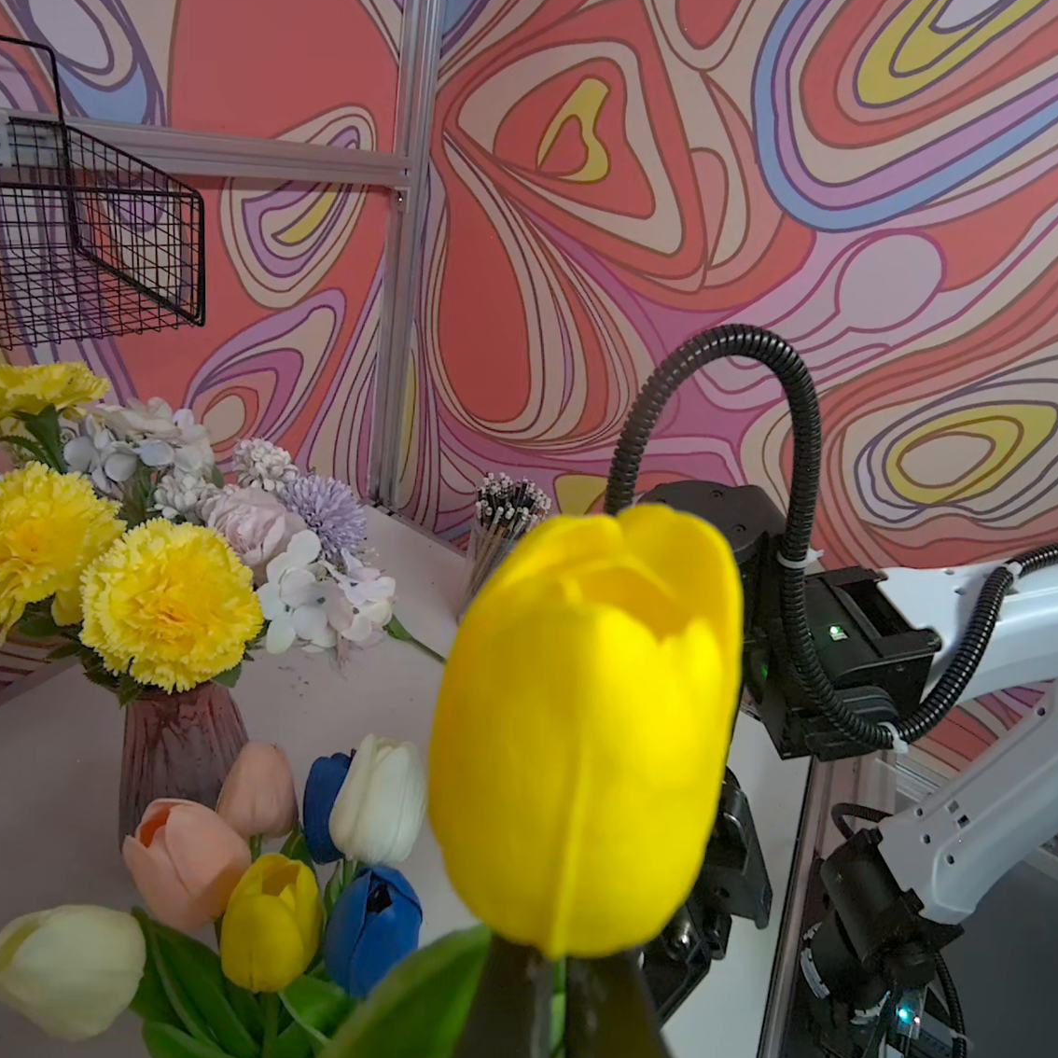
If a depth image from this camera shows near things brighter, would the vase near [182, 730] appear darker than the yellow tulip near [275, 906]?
Yes

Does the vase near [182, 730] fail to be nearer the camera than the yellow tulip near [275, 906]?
Yes

